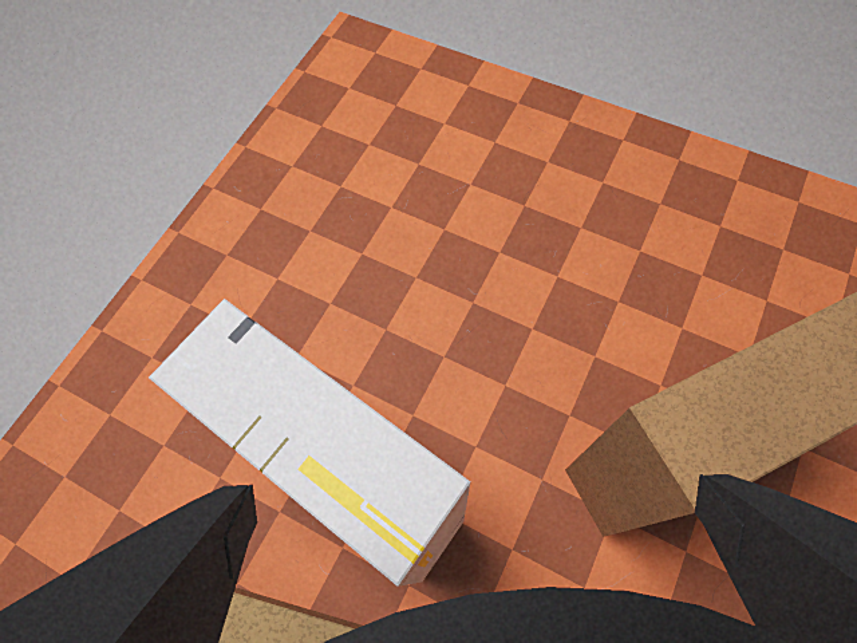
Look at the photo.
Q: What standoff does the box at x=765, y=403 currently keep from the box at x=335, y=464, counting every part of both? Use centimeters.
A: 6.9 cm
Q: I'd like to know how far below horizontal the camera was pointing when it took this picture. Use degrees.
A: 66 deg
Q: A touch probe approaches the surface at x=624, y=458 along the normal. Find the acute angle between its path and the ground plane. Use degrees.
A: 0 deg
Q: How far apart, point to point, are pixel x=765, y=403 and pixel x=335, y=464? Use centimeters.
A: 16.4 cm
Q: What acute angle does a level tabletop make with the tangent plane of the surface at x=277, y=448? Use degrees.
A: 0 deg
